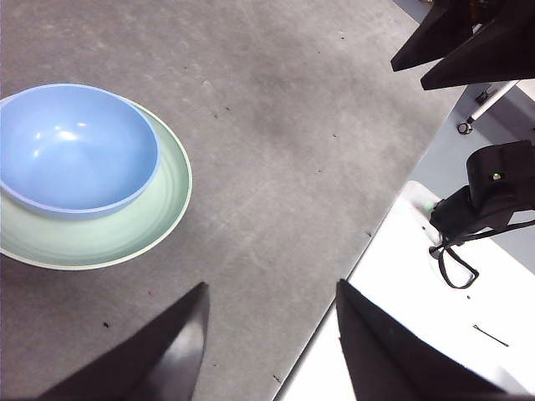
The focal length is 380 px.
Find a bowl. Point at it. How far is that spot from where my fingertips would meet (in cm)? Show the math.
Where the fingertips would meet: pixel (276, 292), depth ≈ 12.3 cm
Bowl: pixel (76, 146), depth ≈ 35.1 cm
Ahead = object depth - fingertip depth = 35.1 - 12.3 = 22.8 cm
Right of the fingertips ≈ -18.2 cm
Down from the fingertips ≈ -8.0 cm
Distance = √(ahead² + right² + down²) = √(22.8² + (-18.2)² + (-8.0)²) = 30.3 cm
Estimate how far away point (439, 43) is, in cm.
26.5
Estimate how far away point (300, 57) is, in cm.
62.9
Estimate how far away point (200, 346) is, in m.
0.110
